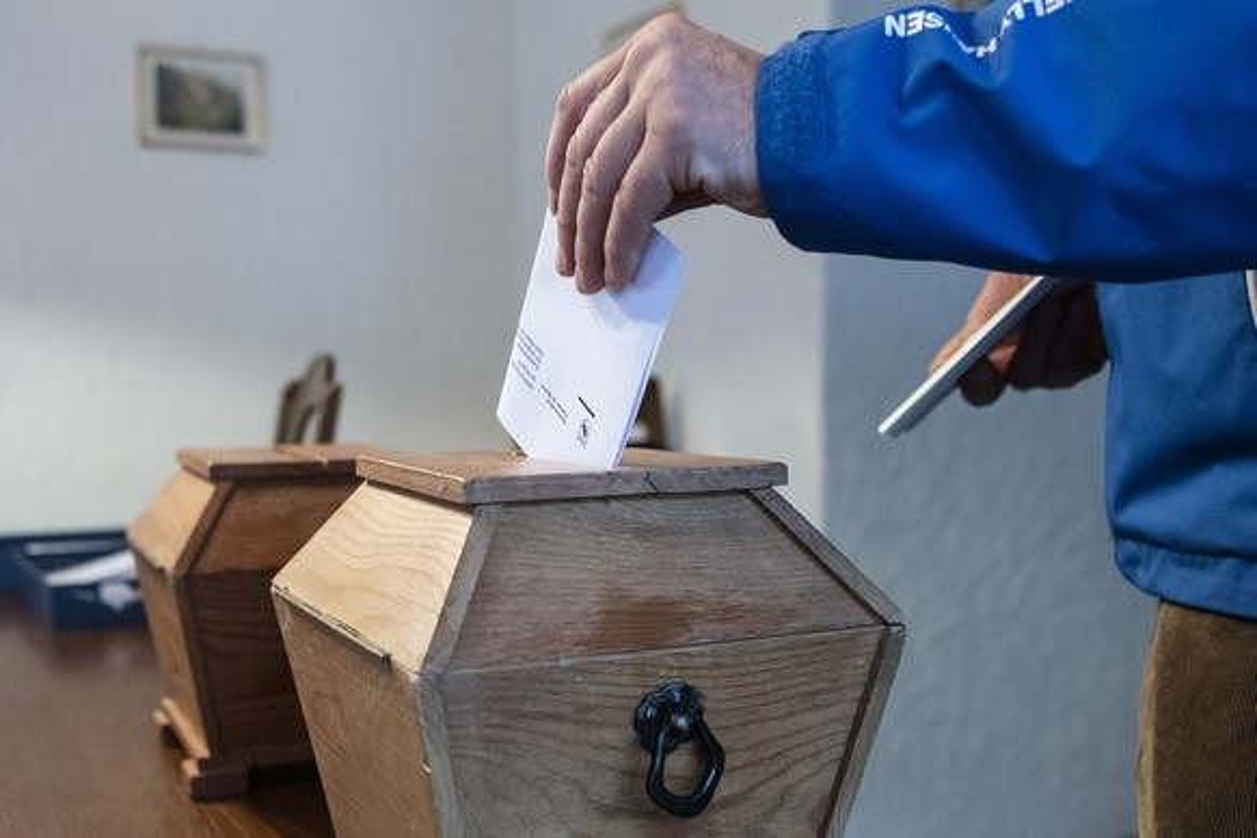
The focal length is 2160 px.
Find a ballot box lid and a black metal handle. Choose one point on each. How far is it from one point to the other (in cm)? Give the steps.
Ballot box lid: pixel (562, 476), depth ≈ 111.1 cm
Black metal handle: pixel (672, 731), depth ≈ 110.8 cm
Gap across the image ≈ 14.3 cm
Depth gap = 111.1 - 110.8 = 0.3 cm
Distance = sqrt(gap across the image^2 + depth gap^2) = sqrt(14.3^2 + 0.3^2) = 14.3 cm
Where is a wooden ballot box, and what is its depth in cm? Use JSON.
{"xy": [232, 601], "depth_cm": 150.6}
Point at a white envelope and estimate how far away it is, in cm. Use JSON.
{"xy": [586, 357], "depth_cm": 118.7}
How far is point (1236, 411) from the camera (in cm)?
152.2
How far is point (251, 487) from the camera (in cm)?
154.0
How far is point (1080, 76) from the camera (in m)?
1.074
